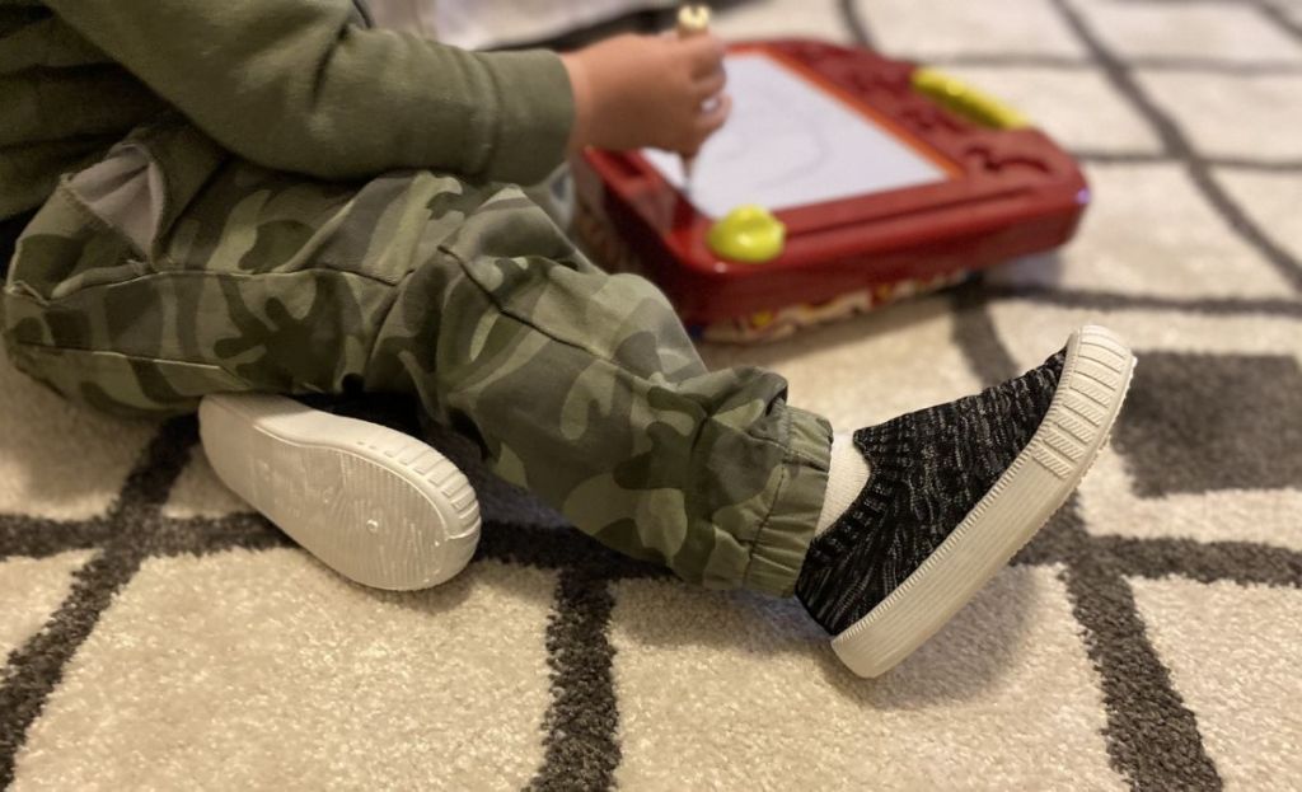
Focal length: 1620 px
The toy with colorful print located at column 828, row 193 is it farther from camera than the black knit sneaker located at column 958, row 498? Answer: yes
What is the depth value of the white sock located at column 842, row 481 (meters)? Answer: 0.620 m
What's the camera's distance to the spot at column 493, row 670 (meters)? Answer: 0.621 m
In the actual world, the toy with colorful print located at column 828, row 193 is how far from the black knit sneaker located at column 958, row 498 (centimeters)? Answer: 27.4 cm
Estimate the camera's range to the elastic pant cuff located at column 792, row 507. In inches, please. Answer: 23.9 in
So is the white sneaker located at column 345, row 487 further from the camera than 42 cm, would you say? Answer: yes
